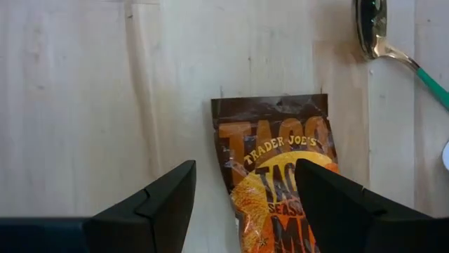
From the fingertips, how far forward (along the gripper axis) is the brown food packet at 273,128? A rough figure will do. Use a full sentence.
Answer:
Along where the gripper points, the separation between its tips and the brown food packet at 273,128 is 2 cm.
Side of the brown food packet at 273,128 with respect to the end effector: left or right? Use a full sentence.
Answer:
Horizontally, the brown food packet at 273,128 is offset from the gripper to the right.
